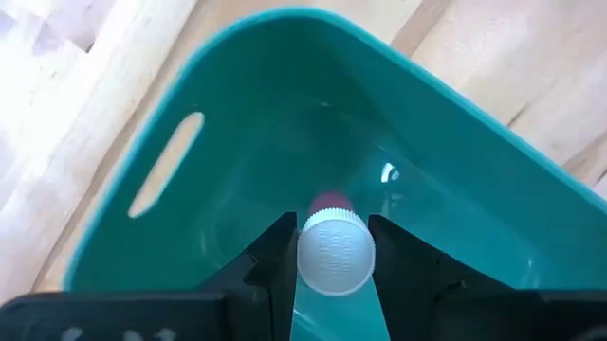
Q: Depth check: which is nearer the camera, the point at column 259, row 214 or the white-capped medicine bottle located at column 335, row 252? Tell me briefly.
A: The white-capped medicine bottle located at column 335, row 252 is closer to the camera.
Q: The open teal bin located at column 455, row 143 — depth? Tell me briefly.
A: It's 114 mm away.
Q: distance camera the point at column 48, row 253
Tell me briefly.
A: Looks like 192 mm.
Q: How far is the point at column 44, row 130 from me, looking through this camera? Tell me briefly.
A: Roughly 179 mm from the viewpoint.
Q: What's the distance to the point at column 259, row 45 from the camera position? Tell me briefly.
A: It's about 93 mm away.
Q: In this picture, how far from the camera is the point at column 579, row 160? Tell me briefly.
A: 158 mm, roughly.
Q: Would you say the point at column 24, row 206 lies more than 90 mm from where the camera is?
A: yes
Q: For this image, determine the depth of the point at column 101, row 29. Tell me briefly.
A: It's roughly 167 mm from the lens.
